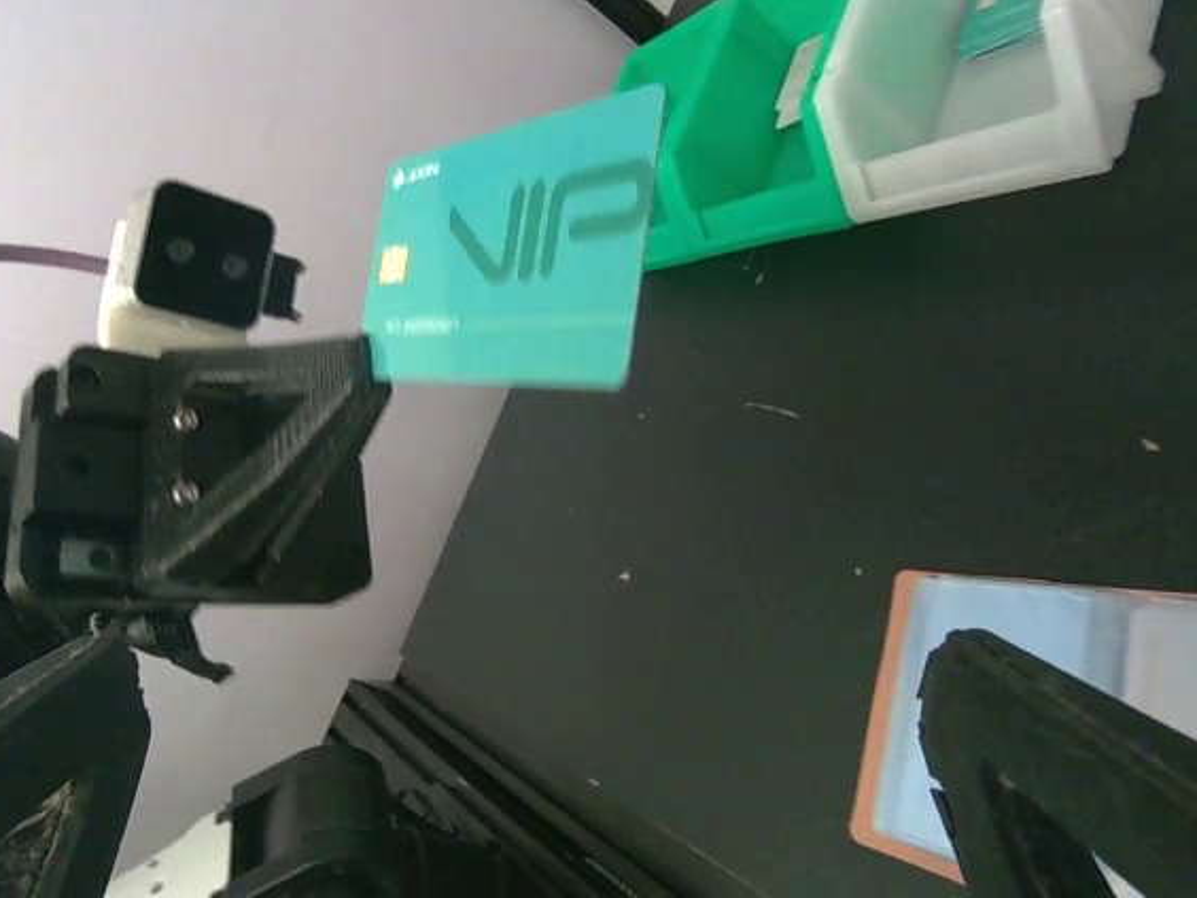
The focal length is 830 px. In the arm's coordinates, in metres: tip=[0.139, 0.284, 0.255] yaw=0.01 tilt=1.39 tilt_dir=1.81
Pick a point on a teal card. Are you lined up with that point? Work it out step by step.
Teal card: at (510, 240)
Spot straight below the gripper: right of the picture
Gap right in the picture ≈ -0.002 m
Gap up in the picture ≈ 0.093 m
Picture right, in the arm's axes = (cos(yaw), sin(yaw)) = (cos(0.01), sin(0.01)) = (1.000, 0.010)
Picture up, in the arm's axes = (-sin(yaw), cos(yaw)) = (-0.010, 1.000)
Move = gap right × picture right + gap up × picture up = -0.002 × (1.000, 0.010) + 0.093 × (-0.010, 1.000) = (-0.003, 0.093) m
Goal = tip + move = (0.139, 0.284) + (-0.003, 0.093) = (0.136, 0.377) m
Distance to move = √((-0.003)² + 0.093²) = 0.093 m
Lined up (within 0.02 m)? 0.093 ≥ 0.02, so no
